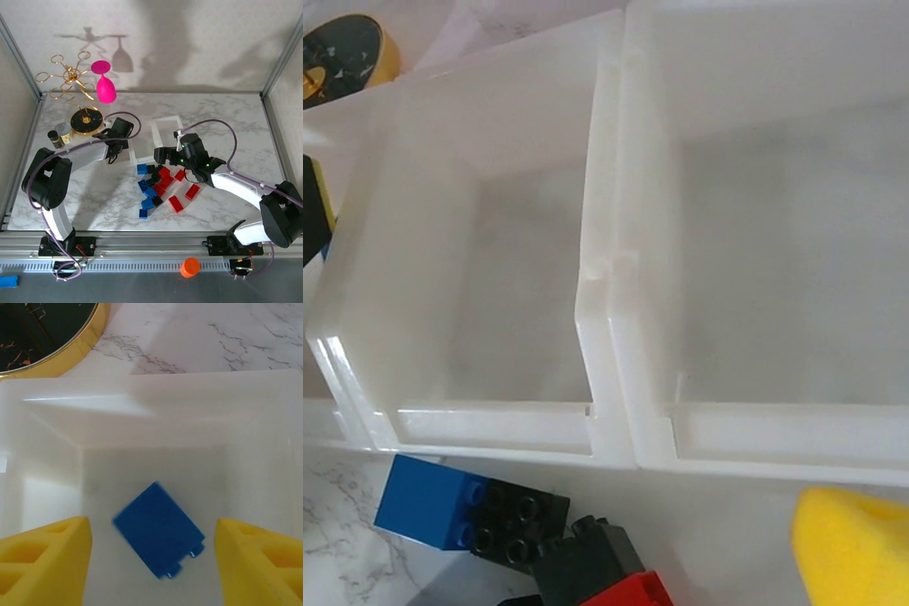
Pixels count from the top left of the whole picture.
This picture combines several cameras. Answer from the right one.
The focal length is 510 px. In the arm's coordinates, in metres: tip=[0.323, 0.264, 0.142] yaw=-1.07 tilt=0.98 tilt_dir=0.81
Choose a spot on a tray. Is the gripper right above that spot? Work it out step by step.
Tray: at (603, 324)
Spot straight below the gripper: (678, 547)
Error right in the image ≈ -0.002 m
Error up in the image ≈ 0.063 m
Image right, in the arm's axes = (cos(yaw), sin(yaw)) = (cos(-1.07), sin(-1.07)) = (0.480, -0.877)
Image up, in the arm's axes = (-sin(yaw), cos(yaw)) = (0.877, 0.480)
Move = error right × image right + error up × image up = -0.002 × (0.480, -0.877) + 0.063 × (0.877, 0.480) = (0.054, 0.032) m
Goal = tip + move = (0.323, 0.264) + (0.054, 0.032) = (0.377, 0.296) m
Distance to move = √(0.054² + 0.032²) = 0.063 m
Lined up (within 0.02 m)? 0.063 ≥ 0.02, so no
